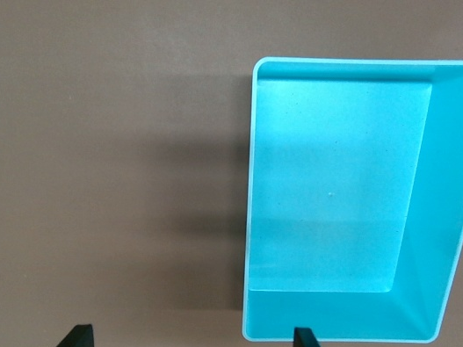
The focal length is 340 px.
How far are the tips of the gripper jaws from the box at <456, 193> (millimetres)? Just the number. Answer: 360
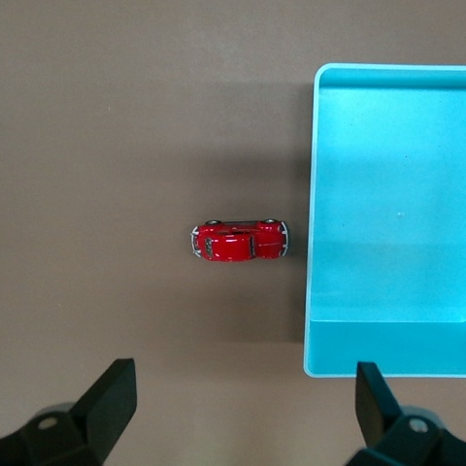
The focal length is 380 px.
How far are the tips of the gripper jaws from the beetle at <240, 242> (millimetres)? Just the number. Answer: 271
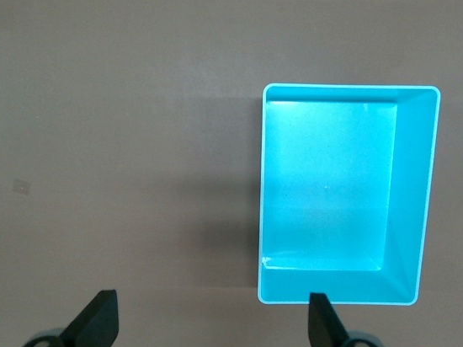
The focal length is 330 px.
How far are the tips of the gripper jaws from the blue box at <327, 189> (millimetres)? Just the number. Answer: 432
